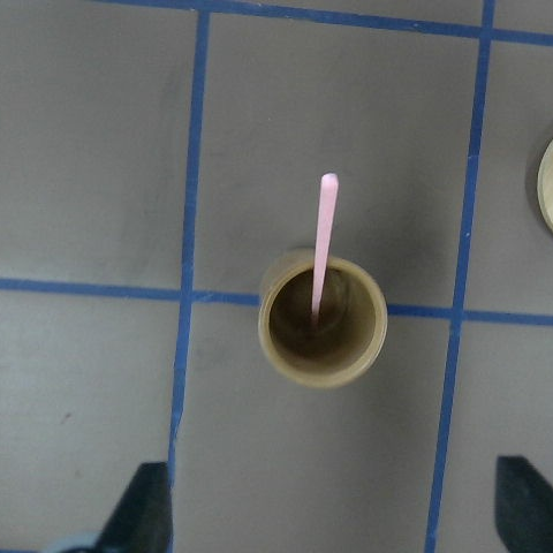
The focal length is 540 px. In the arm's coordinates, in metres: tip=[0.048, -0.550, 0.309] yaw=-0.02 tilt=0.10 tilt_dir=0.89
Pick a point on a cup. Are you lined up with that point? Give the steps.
Cup: pixel (326, 356)
Spot straight below the gripper: (289, 347)
Offset right in the image ≈ 0.027 m
Offset up in the image ≈ -0.009 m
Image right, in the arm's axes = (cos(yaw), sin(yaw)) = (cos(-0.02), sin(-0.02)) = (1.000, -0.020)
Image up, in the arm's axes = (-sin(yaw), cos(yaw)) = (0.020, 1.000)
Move = offset right × image right + offset up × image up = 0.027 × (1.000, -0.020) + (-0.009) × (0.020, 1.000) = (0.027, -0.010) m
Goal = tip + move = (0.048, -0.550) + (0.027, -0.010) = (0.075, -0.560) m
Distance to move = √(0.027² + (-0.010)²) = 0.029 m
Lined up (within 0.02 m)? 0.029 ≥ 0.02, so no
